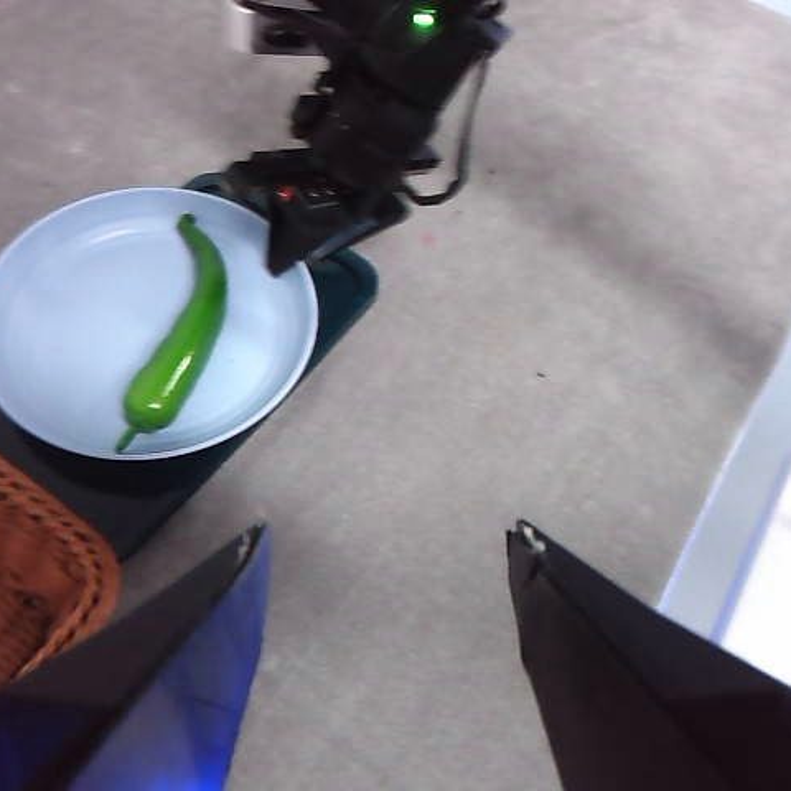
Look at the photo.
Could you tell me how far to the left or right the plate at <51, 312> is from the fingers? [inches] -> 8.3 left
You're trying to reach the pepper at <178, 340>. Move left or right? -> left
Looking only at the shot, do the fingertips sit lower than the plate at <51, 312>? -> yes
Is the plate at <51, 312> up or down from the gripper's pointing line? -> down
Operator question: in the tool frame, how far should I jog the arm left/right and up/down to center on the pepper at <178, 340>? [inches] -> 5.0 left and 2.2 down
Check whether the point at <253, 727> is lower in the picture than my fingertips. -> yes
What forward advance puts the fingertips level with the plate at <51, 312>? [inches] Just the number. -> 13.5
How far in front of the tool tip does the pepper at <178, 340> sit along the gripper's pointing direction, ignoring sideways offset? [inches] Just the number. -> 12.6
